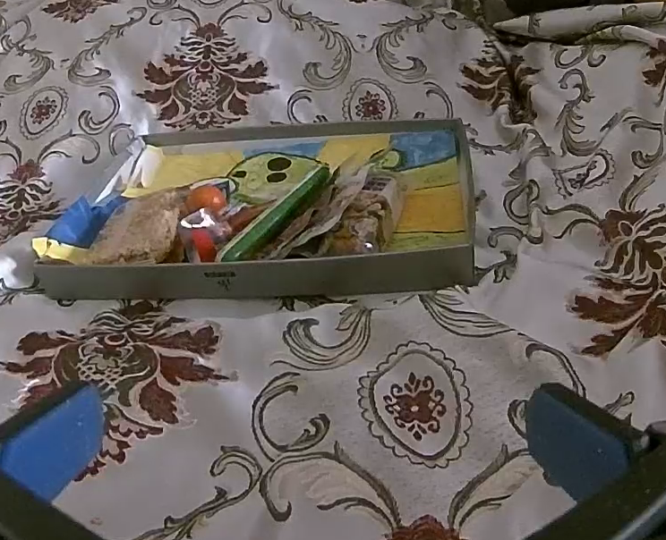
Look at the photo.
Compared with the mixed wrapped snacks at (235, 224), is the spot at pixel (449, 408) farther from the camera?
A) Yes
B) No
B
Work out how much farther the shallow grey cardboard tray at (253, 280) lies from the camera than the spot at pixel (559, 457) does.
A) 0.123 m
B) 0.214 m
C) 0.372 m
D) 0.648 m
C
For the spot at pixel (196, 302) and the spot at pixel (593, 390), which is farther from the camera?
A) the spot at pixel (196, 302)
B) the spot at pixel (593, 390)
A
